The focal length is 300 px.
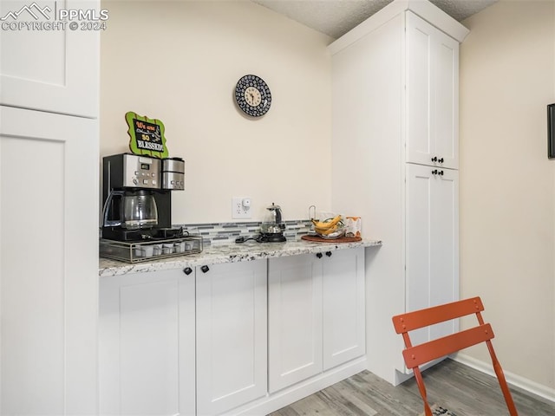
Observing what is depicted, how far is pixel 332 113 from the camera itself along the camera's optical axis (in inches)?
93.1

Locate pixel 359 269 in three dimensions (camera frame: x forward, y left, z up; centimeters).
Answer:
(208, -56, -42)

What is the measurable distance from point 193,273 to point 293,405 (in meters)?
1.00

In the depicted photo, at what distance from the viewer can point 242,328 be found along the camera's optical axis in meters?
1.57

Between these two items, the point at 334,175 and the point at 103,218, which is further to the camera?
the point at 334,175

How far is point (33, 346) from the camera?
0.88 m

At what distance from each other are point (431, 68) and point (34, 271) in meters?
2.31

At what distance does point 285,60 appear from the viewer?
215 centimetres

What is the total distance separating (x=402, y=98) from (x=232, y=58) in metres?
1.08

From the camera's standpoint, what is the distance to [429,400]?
1.76 m

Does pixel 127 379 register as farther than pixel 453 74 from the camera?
No

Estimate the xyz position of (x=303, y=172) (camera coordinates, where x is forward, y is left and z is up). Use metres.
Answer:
(2.23, -0.19, 0.26)

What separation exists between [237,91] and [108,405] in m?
1.71

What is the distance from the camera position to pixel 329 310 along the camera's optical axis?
6.29ft

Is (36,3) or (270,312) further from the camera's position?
(270,312)

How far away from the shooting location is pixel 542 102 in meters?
1.85

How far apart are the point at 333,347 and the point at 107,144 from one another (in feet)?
5.74

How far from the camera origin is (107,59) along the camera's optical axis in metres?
1.50

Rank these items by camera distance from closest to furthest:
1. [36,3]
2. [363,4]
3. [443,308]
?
1. [36,3]
2. [443,308]
3. [363,4]

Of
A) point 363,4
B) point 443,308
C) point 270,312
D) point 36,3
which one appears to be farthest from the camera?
point 363,4

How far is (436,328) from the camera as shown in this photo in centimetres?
202

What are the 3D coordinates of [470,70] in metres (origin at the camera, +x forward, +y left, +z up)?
(2.18, -1.38, 0.98)

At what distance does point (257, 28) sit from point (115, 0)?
33.6 inches
